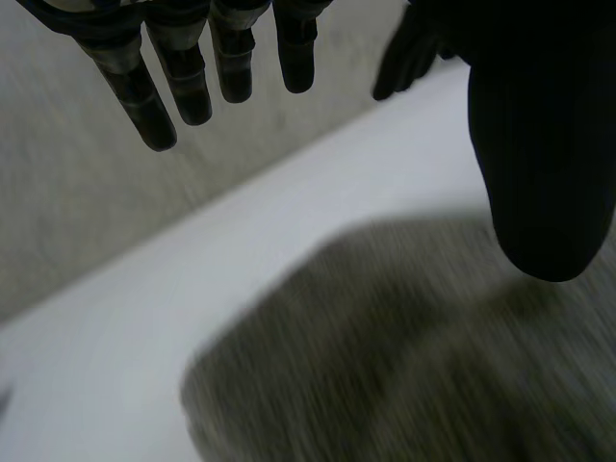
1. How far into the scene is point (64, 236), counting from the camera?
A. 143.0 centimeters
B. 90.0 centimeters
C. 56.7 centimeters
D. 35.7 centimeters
C. 56.7 centimeters
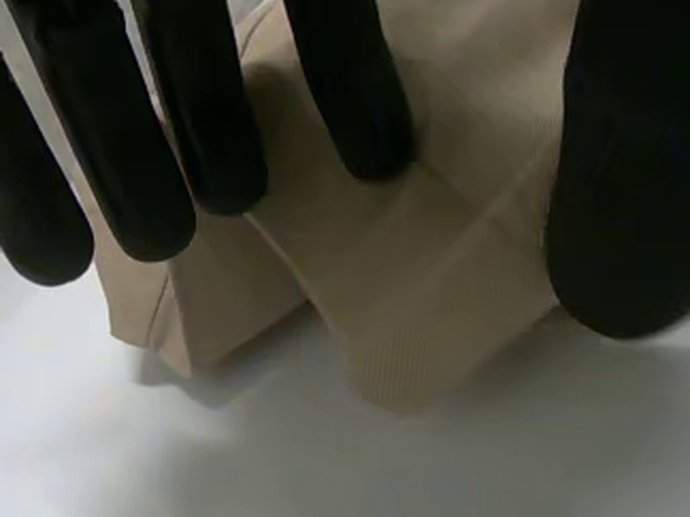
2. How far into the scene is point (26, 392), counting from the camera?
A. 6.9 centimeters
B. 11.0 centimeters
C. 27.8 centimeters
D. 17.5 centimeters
C. 27.8 centimeters
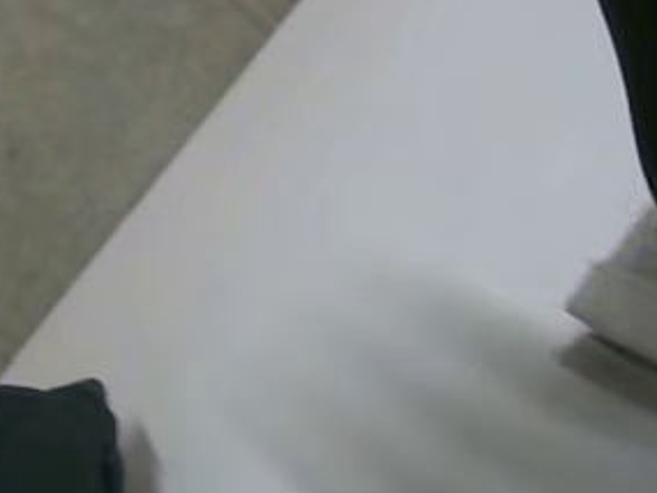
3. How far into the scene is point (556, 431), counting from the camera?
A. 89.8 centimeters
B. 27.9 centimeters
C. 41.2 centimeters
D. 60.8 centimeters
B. 27.9 centimeters
